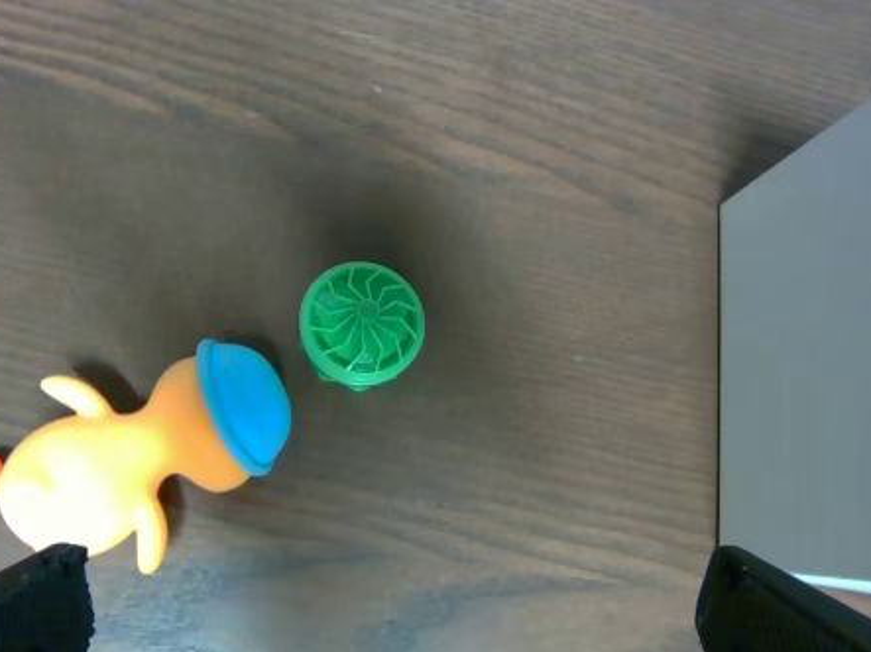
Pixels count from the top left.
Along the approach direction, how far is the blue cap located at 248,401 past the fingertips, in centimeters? 12.7 cm
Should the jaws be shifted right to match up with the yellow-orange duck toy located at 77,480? No
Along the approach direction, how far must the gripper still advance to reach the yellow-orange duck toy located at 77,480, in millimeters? 99 mm
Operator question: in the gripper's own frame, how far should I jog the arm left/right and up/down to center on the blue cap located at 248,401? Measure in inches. Left 1.9 in, down 1.7 in
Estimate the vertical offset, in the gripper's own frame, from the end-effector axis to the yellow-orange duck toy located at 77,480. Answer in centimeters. Down 5.8 cm
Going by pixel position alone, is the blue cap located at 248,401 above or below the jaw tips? Above
